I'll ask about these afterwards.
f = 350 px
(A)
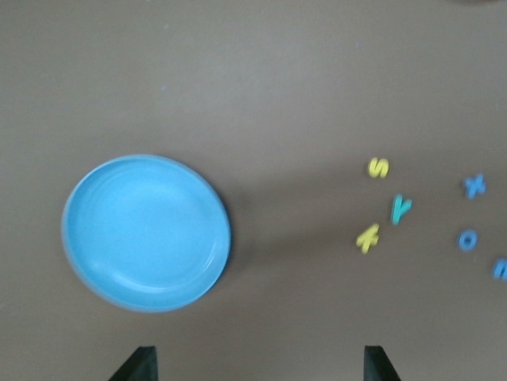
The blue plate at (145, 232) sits 32.8 cm from the gripper's fingertips.
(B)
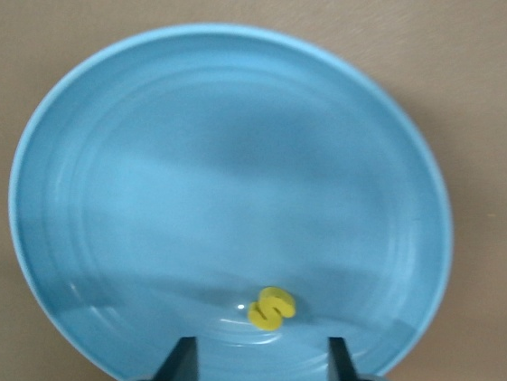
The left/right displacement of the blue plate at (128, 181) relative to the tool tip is 6.3 cm to the left.
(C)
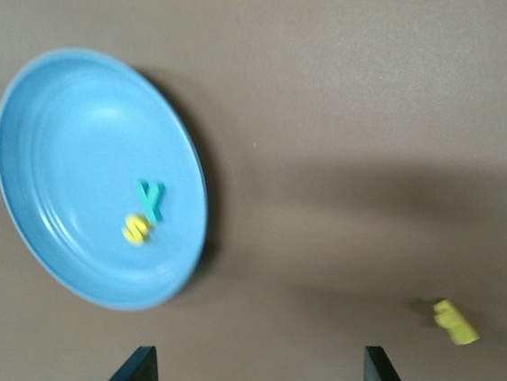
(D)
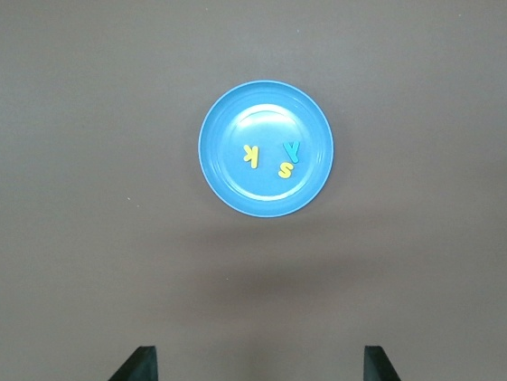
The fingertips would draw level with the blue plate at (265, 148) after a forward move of 38.0 cm.
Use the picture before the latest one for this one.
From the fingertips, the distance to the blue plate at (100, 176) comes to 21.0 cm.
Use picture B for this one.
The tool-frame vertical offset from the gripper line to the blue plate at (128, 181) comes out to 8.1 cm up.
